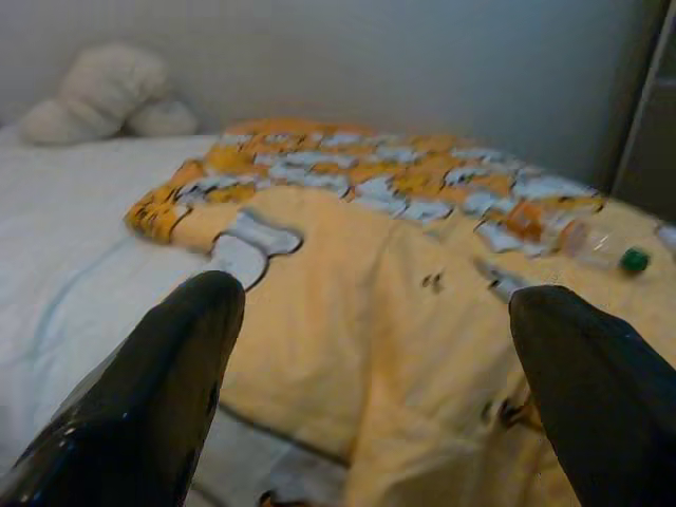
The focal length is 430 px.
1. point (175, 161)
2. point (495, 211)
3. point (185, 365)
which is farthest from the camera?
point (175, 161)

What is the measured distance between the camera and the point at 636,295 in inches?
18.62

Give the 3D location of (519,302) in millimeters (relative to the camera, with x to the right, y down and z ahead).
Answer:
(42, 11, 101)

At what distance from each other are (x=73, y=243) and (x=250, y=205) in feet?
0.88

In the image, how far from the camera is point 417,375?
1.138 feet

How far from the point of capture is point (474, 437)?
0.34m

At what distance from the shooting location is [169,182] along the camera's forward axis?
80.9 centimetres

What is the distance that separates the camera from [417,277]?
39.8 centimetres

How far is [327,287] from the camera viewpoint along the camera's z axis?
40.7 cm

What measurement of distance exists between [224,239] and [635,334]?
457 mm

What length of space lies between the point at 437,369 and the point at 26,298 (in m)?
0.44

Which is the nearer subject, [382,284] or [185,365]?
[185,365]

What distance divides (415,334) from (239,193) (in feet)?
1.65

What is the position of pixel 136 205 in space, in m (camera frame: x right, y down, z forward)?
(-0.314, -0.078, 0.662)

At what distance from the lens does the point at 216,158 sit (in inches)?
37.30

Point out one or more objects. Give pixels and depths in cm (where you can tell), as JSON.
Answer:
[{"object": "green cap", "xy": [635, 261], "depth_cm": 48.5}, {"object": "pale plush toy", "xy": [100, 94]}]

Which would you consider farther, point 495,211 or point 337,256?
point 495,211

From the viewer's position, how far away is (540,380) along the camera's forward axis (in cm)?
9.0
